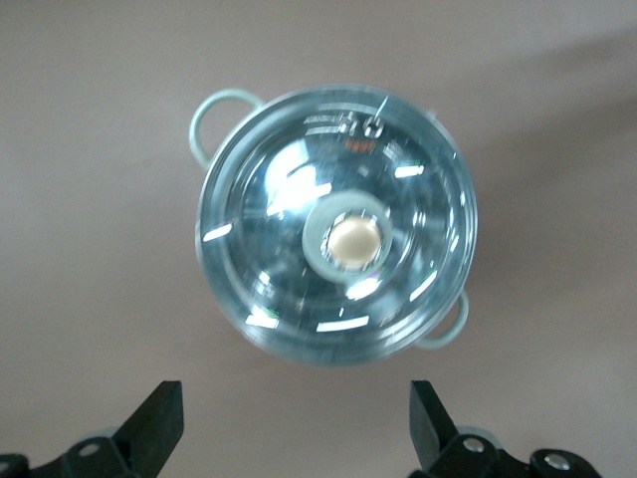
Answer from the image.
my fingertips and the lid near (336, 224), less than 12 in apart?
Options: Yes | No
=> Yes
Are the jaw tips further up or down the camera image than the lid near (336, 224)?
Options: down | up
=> down
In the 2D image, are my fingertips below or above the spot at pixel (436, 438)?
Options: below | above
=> above
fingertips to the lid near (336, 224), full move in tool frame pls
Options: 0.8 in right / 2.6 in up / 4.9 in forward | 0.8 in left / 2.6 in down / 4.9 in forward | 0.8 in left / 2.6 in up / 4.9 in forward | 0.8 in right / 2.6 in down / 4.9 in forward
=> 0.8 in right / 2.6 in up / 4.9 in forward
